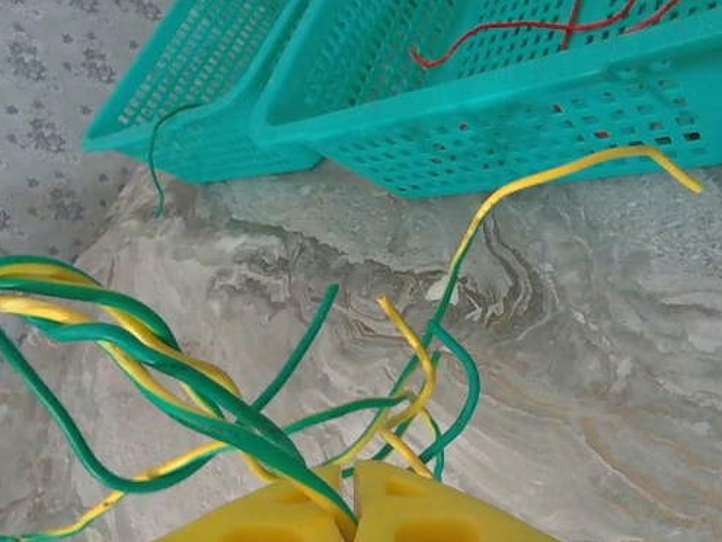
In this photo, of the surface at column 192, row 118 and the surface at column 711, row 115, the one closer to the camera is the surface at column 711, row 115.
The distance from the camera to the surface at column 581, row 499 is 22.0 centimetres.
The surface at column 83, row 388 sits 49.2 centimetres from the camera.
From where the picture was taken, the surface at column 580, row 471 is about 22.6 centimetres away.
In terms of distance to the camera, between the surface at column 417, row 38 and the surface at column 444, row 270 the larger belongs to the surface at column 417, row 38.
